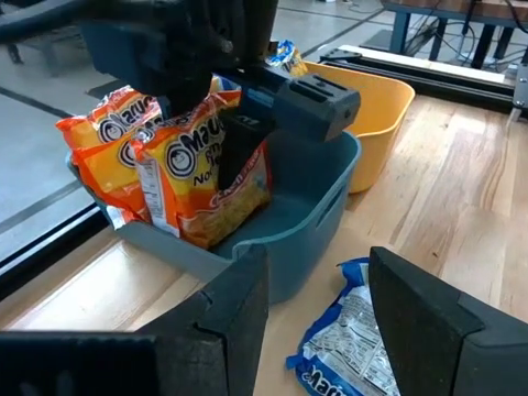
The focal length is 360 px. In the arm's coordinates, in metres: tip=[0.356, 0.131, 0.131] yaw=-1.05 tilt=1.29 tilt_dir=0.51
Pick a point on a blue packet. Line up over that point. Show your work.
Blue packet: pixel (339, 363)
Spot straight below the gripper: below the image
Offset right in the image: about 0.019 m
Offset up in the image: about 0.033 m
Image right, in the arm's axes = (cos(yaw), sin(yaw)) = (cos(-1.05), sin(-1.05)) = (0.498, -0.867)
Image up, in the arm's axes = (-sin(yaw), cos(yaw)) = (0.867, 0.498)
Move = offset right * image right + offset up * image up = 0.019 * (0.498, -0.867) + 0.033 * (0.867, 0.498) = (0.038, 0.000) m
Target = tip + move = (0.356, 0.131) + (0.038, 0.000) = (0.394, 0.131) m
Distance to move = sqrt(0.038^2 + 0.000^2) = 0.038 m
Already lined up (within 0.02 m)? 0.038 >= 0.02, so no
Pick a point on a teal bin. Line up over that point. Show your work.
Teal bin: pixel (303, 165)
Spot straight below the gripper: below the image
Offset right in the image: about 0.001 m
Offset up in the image: about 0.197 m
Image right, in the arm's axes = (cos(yaw), sin(yaw)) = (cos(-1.05), sin(-1.05)) = (0.498, -0.867)
Image up, in the arm's axes = (-sin(yaw), cos(yaw)) = (0.867, 0.498)
Move = offset right * image right + offset up * image up = 0.001 * (0.498, -0.867) + 0.197 * (0.867, 0.498) = (0.171, 0.097) m
Target = tip + move = (0.356, 0.131) + (0.171, 0.097) = (0.527, 0.228) m
Distance to move = sqrt(0.171^2 + 0.097^2) = 0.197 m
Already lined up (within 0.02 m)? 0.197 >= 0.02, so no
